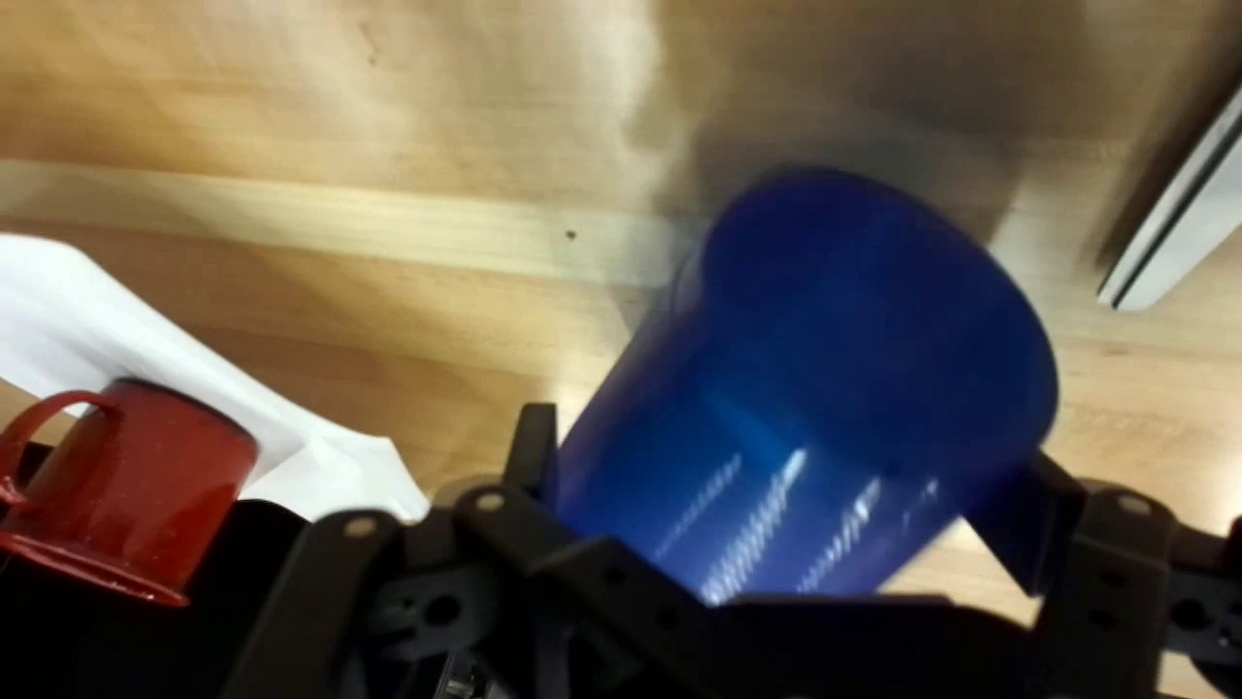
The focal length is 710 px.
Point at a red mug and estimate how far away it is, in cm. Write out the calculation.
Location: (114, 517)
Edge pixels: (80, 578), (151, 384)
Size in the image = sqrt((151 - 80)^2 + (578 - 384)^2) = 207 px
Physical size: about 9.4 cm
Distance from the camera = focal length * physical size / size in the image = 710 * 9.4 / 207 = 32.2 cm
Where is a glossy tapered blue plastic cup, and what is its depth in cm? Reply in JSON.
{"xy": [821, 406], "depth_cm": 11.0}
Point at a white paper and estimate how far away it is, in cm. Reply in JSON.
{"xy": [88, 336], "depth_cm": 30.5}
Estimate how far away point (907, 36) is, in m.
0.112
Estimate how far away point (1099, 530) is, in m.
0.107
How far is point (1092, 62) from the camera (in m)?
0.108
